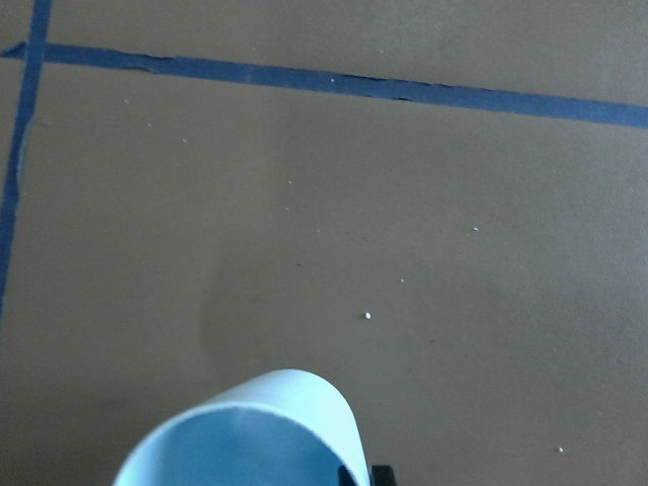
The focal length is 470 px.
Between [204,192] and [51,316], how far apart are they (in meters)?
0.099

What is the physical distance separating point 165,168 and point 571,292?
8.05 inches

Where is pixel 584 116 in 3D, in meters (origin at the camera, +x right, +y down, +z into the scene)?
(0.122, -0.059, 0.220)

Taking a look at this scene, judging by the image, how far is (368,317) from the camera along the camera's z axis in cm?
22.4

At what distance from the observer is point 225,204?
231 mm

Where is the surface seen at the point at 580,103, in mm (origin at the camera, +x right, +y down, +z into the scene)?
(120, -65, 220)

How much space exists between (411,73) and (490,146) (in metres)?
0.052

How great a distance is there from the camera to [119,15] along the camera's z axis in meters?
0.238

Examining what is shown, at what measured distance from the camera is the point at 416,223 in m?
0.225

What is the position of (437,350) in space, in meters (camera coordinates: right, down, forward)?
(0.053, 0.052, 0.222)

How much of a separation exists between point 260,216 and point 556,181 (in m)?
0.142

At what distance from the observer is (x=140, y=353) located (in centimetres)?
23.1

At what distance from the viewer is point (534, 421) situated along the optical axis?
218 millimetres

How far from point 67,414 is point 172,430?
0.089 meters

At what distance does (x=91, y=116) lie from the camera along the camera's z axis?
0.237 meters

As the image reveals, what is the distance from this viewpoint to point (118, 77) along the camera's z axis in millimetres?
237

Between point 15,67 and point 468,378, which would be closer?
point 468,378

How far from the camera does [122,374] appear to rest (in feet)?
0.760

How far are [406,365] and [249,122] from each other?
141mm
